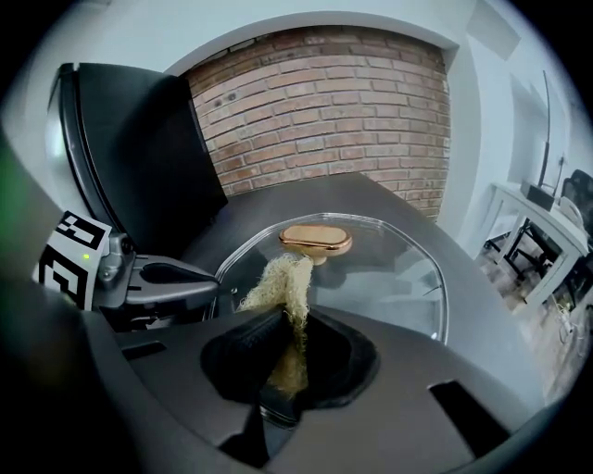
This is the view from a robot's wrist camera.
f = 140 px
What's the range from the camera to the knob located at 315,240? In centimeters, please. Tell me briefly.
The range from the camera to the knob located at 315,240 is 13.0 centimeters.
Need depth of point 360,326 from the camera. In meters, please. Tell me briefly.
Point 360,326 appears at a camera distance of 0.065 meters.
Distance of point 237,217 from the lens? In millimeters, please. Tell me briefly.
In this image, the depth of point 237,217 is roughly 412 millimeters.
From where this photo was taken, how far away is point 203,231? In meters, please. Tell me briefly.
Point 203,231 lies at roughly 0.380 meters from the camera.
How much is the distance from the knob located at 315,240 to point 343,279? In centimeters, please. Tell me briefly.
The Euclidean distance from the knob located at 315,240 to point 343,279 measures 7.7 centimeters.
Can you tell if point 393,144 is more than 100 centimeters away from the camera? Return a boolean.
false
